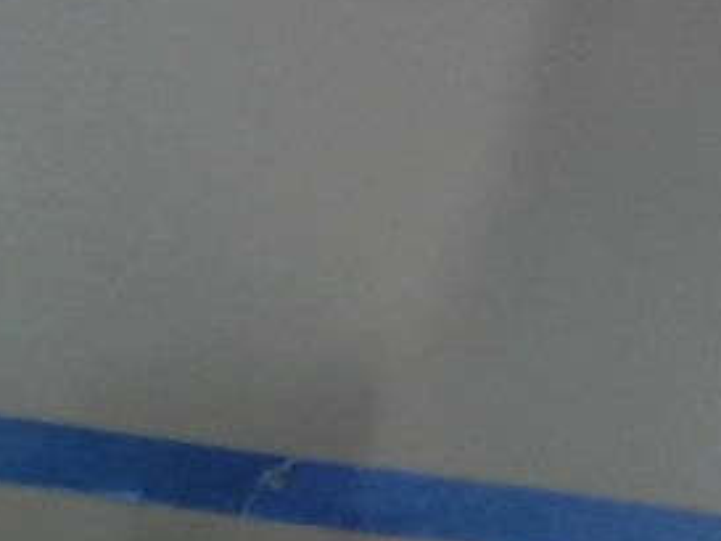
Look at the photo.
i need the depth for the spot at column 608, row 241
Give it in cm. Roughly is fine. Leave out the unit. 17
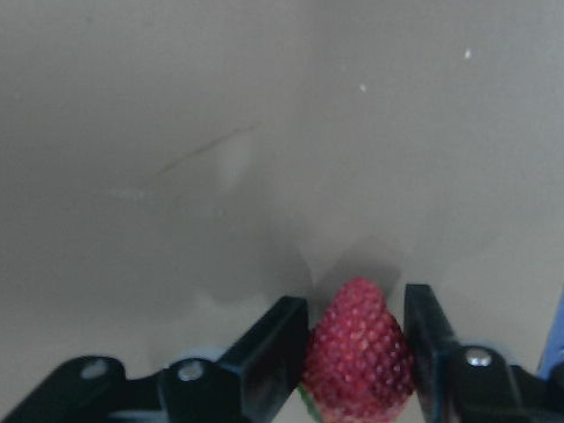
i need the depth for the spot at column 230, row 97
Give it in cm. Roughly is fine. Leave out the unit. 12
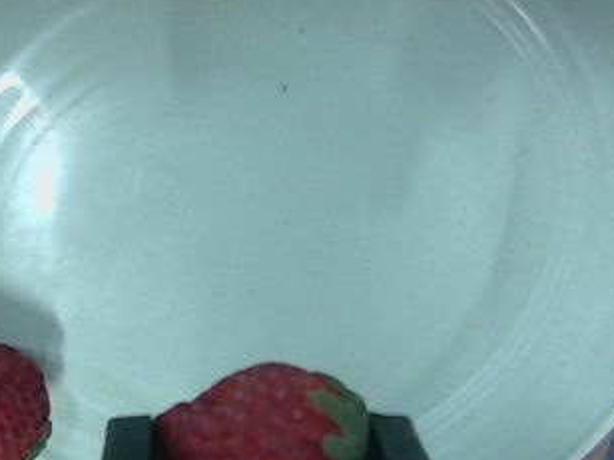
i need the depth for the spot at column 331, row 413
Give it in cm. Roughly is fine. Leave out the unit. 14
